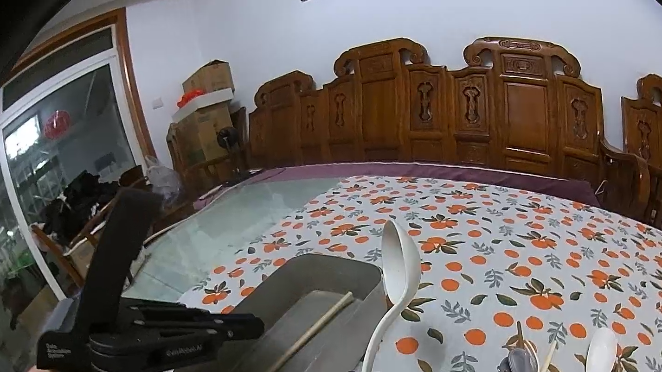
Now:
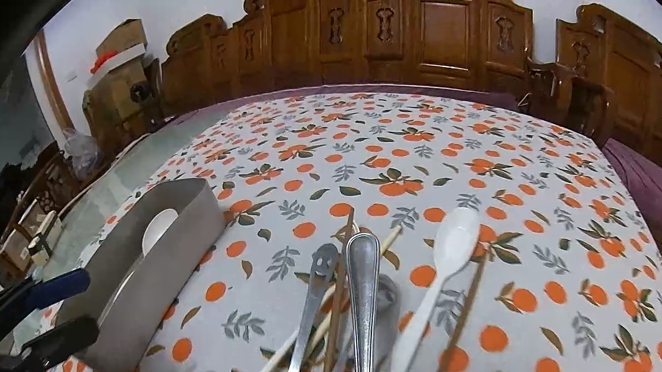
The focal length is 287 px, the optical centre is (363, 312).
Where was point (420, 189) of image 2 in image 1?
[562, 303]
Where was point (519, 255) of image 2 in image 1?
[637, 367]
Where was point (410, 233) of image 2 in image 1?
[564, 348]
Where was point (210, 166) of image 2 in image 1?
[340, 240]
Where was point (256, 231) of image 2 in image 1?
[425, 330]
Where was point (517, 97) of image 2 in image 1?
[592, 184]
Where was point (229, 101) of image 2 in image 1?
[318, 165]
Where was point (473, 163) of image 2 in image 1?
[593, 275]
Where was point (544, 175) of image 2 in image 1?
[643, 284]
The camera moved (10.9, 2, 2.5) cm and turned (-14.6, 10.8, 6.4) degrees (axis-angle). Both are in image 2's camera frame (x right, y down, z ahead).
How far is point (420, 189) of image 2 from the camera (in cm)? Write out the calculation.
Same point in image 1: (562, 303)
Lens distortion: too large to triangulate
Depth ≈ 26.6 cm
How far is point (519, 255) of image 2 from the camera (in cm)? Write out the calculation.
Same point in image 1: (637, 367)
Lens distortion: too large to triangulate
Depth ≈ 21.1 cm
